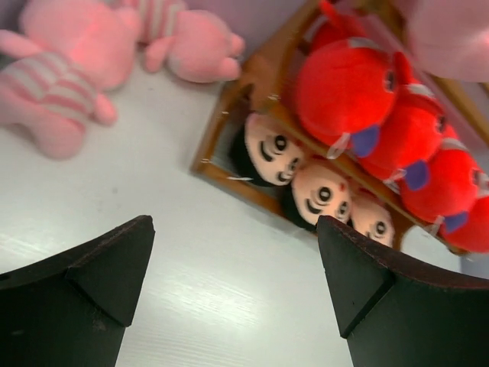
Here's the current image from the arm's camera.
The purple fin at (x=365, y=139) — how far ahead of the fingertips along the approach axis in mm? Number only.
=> 156
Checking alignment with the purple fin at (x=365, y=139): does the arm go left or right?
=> right
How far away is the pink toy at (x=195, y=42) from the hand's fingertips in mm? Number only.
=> 340
